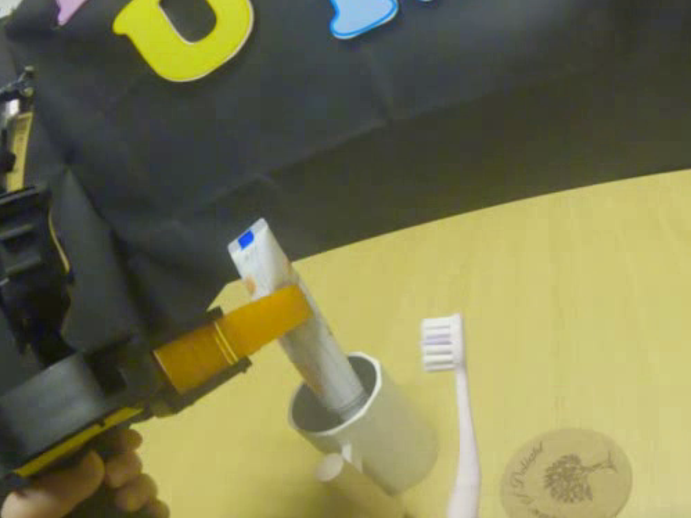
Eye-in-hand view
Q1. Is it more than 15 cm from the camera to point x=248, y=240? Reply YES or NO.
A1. YES.

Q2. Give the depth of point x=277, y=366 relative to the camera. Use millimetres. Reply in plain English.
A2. Point x=277, y=366 has a depth from the camera of 520 mm.

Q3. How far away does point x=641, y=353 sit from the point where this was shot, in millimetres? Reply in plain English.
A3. Looking through the camera, point x=641, y=353 is about 280 mm away.

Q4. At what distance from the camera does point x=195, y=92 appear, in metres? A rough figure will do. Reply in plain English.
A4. Point x=195, y=92 is at a depth of 0.76 m.

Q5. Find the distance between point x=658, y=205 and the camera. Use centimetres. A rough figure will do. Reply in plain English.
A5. In this image, the depth of point x=658, y=205 is roughly 45 cm.

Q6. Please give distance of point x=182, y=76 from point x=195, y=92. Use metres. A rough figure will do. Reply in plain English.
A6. The straight-line distance between point x=182, y=76 and point x=195, y=92 is 0.05 m.

